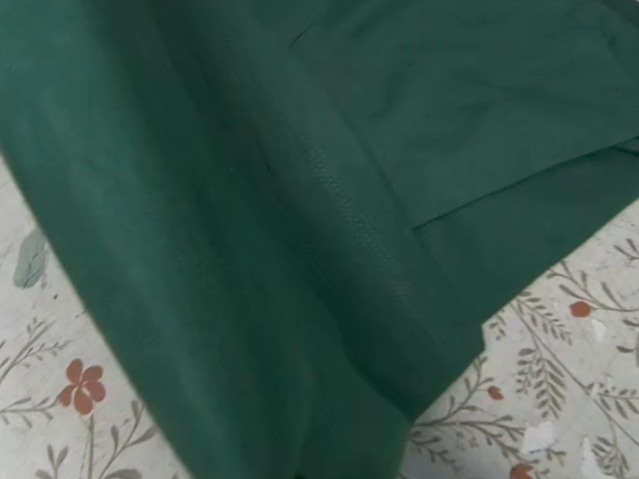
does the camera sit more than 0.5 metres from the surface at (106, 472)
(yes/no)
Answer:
no
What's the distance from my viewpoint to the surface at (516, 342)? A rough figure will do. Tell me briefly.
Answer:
Roughly 0.26 metres.
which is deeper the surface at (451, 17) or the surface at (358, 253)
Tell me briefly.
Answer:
The surface at (451, 17), I'd say.
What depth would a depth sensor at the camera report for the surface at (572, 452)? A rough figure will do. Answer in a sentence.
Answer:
Its depth is about 0.25 metres.
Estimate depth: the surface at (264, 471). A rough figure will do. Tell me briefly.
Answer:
Approximately 0.08 metres.
